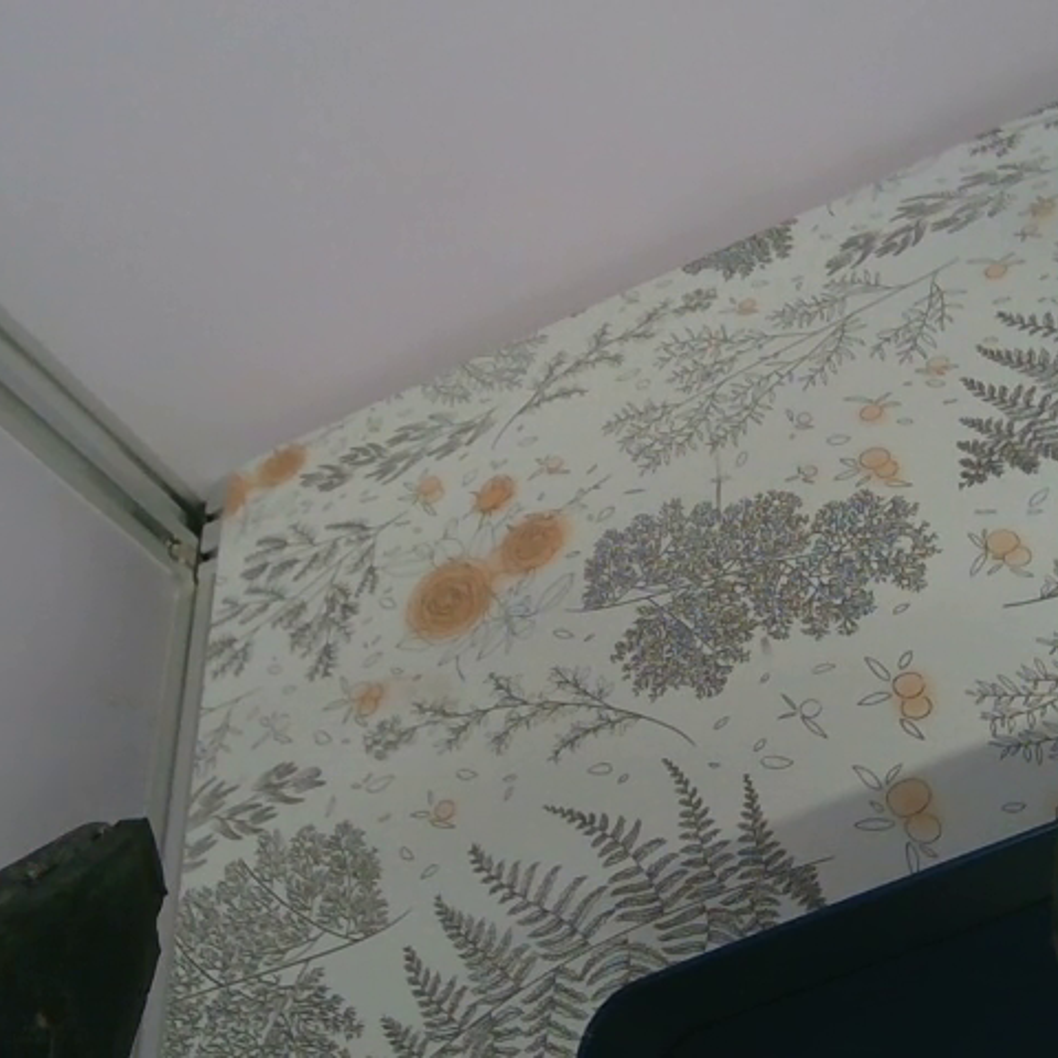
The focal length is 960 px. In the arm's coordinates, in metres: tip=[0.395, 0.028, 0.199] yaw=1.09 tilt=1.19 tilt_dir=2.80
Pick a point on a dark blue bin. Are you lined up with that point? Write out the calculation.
Dark blue bin: pixel (913, 970)
Going straight down, the gripper lands: below the picture
Gap right in the picture: about 0.017 m
Gap up in the picture: about 0.041 m
Picture right, in the arm's axes = (cos(yaw), sin(yaw)) = (cos(1.09), sin(1.09)) = (0.462, 0.887)
Picture up, in the arm's axes = (-sin(yaw), cos(yaw)) = (-0.887, 0.462)
Move = gap right * picture right + gap up * picture up = 0.017 * (0.462, 0.887) + 0.041 * (-0.887, 0.462) = (-0.029, 0.034) m
Goal = tip + move = (0.395, 0.028) + (-0.029, 0.034) = (0.366, 0.062) m
Distance to move = sqrt((-0.029)^2 + 0.034^2) = 0.045 m
Lined up (within 0.02 m)? 0.045 >= 0.02, so no
